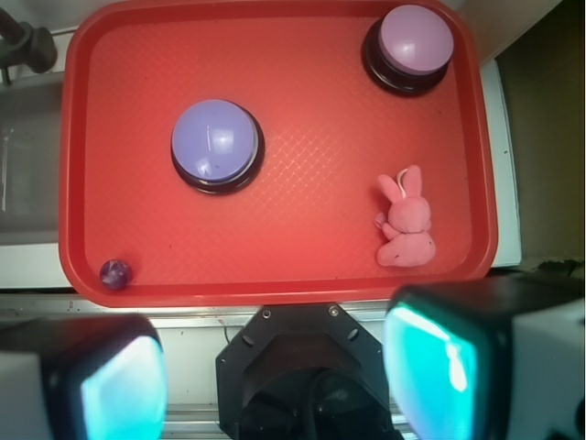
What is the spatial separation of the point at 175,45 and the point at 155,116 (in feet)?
0.26

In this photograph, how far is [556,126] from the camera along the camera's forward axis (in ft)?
0.81

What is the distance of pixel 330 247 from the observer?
0.29 metres

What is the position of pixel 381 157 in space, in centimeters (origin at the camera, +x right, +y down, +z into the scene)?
(10.2, -6.6, 29.6)

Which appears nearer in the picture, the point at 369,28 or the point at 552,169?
the point at 552,169

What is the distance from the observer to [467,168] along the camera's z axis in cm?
29.7

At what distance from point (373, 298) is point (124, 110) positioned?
30.2 cm

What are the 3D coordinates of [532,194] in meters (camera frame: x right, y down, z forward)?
(0.253, -0.029, 0.283)

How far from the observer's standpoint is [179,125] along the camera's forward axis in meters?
0.26

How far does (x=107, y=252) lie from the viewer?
285mm

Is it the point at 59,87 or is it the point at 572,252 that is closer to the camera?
the point at 572,252

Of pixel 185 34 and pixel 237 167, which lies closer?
pixel 237 167

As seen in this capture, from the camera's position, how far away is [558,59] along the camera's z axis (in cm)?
23.6

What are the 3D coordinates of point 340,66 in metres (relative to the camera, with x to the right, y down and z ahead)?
(0.063, -0.160, 0.301)

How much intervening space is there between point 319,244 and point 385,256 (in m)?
0.06

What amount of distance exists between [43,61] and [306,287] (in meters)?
0.36

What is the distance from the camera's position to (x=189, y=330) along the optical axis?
0.28 m

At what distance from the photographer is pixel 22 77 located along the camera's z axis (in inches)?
11.74

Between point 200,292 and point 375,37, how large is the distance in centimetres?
29.1

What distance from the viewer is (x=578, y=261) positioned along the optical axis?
23.4 centimetres

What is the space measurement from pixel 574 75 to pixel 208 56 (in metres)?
0.34
